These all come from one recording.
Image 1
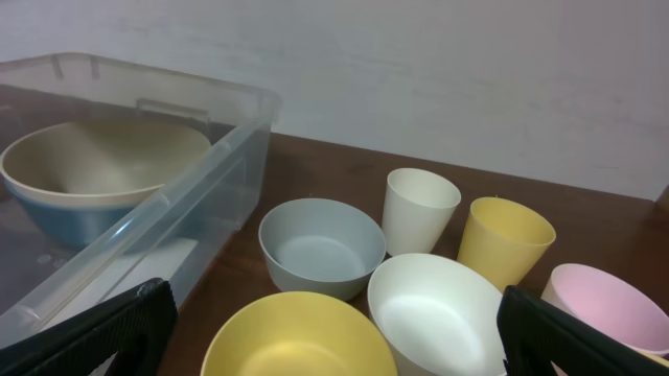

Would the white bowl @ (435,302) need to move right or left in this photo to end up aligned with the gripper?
left
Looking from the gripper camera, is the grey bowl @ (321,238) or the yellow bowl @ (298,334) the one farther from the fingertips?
the grey bowl
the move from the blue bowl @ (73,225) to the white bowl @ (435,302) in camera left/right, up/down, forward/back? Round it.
right by 12 inches; down by 3 inches; forward by 2 inches
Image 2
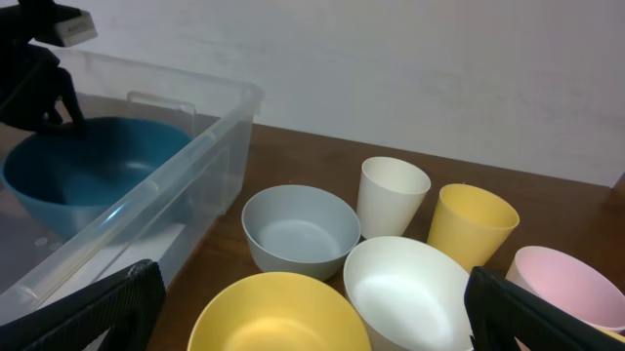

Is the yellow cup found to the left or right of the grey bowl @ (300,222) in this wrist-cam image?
right
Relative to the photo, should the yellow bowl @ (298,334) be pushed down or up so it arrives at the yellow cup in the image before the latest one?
up
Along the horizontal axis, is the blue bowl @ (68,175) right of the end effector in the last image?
no
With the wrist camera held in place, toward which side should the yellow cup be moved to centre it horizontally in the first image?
left
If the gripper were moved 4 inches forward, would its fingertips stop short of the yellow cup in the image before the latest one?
yes
